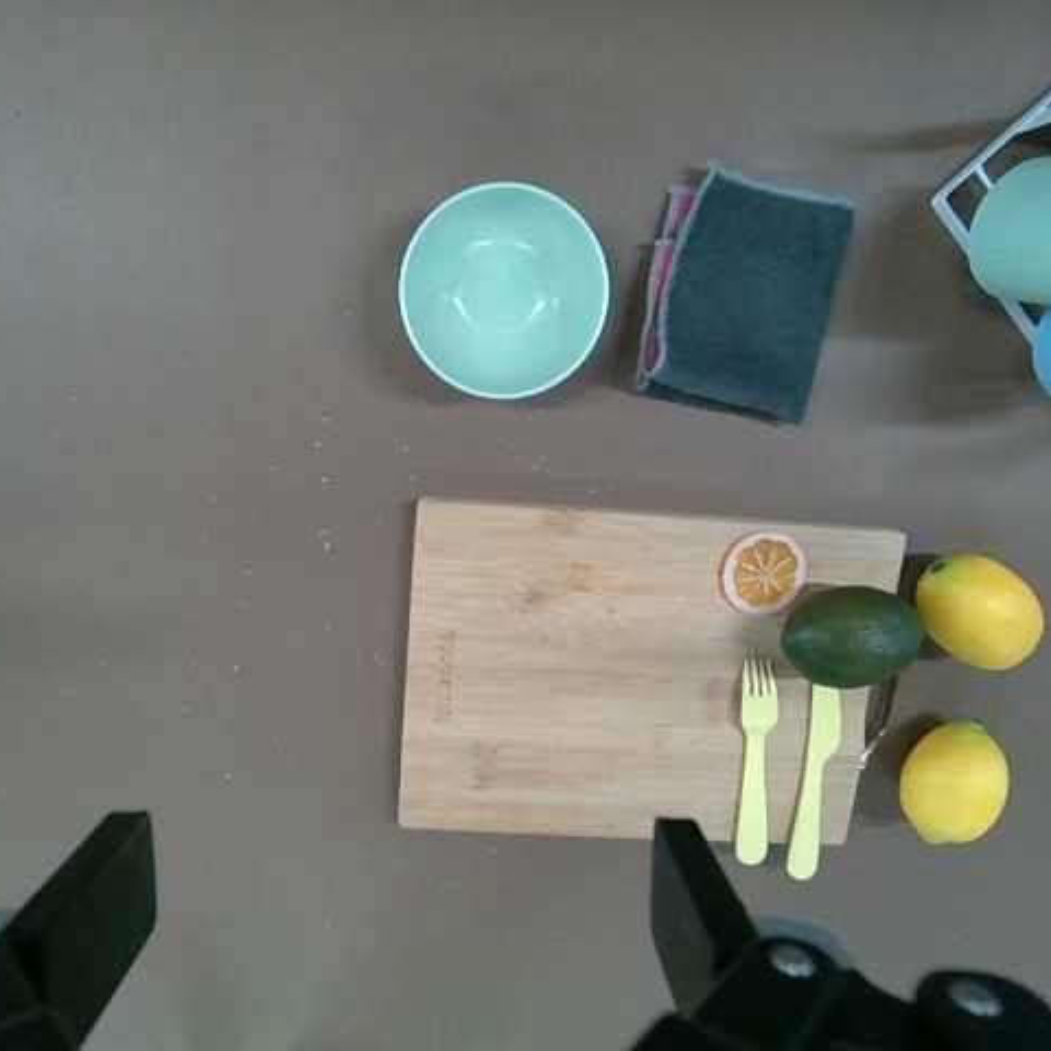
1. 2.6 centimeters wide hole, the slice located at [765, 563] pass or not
No
